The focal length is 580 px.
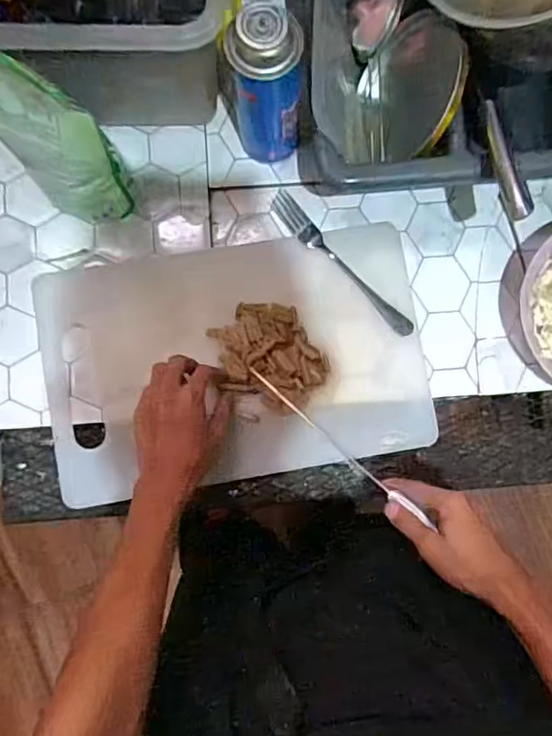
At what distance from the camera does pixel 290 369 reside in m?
0.614

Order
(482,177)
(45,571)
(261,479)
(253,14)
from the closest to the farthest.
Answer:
(253,14)
(482,177)
(261,479)
(45,571)

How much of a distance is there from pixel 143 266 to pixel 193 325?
0.083 m

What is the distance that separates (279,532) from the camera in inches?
24.36

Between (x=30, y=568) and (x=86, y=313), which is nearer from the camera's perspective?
(x=86, y=313)

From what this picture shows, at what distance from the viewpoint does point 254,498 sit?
625 mm

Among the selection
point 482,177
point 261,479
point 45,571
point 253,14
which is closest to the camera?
point 253,14

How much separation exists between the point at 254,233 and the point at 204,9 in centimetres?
21.8

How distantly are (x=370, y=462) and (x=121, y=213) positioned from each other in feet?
1.235

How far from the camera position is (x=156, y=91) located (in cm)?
65.0

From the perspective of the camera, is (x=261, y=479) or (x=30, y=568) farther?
(x=30, y=568)

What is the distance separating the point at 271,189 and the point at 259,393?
0.229 metres

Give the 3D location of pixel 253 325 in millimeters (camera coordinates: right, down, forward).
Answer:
(-24, -45, 622)

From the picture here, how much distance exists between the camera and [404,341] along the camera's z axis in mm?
628

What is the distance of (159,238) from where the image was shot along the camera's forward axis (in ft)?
2.119

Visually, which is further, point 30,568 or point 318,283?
point 30,568

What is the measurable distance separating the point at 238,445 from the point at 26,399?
0.754ft

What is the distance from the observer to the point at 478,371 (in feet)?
2.042

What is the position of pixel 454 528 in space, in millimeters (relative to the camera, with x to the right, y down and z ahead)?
(149, 134, 477)

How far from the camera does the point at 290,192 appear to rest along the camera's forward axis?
65.8cm

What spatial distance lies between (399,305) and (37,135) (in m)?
0.382

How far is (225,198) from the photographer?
66.0 cm

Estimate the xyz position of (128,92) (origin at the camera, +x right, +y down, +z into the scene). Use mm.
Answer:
(-159, -297, 649)
